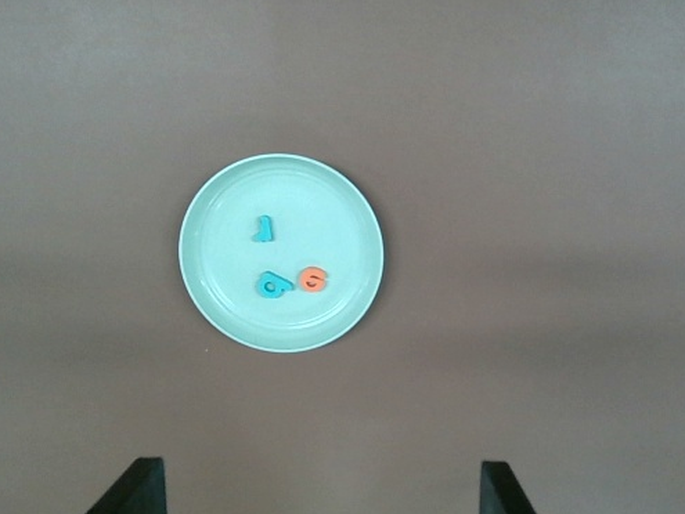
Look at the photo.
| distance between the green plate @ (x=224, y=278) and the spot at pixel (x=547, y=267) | 331 millimeters. |
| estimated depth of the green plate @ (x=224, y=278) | 550 millimeters. |
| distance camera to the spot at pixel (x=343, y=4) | 494 millimeters. |
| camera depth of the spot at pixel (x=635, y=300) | 548 millimeters. |
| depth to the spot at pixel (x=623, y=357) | 563 millimeters. |
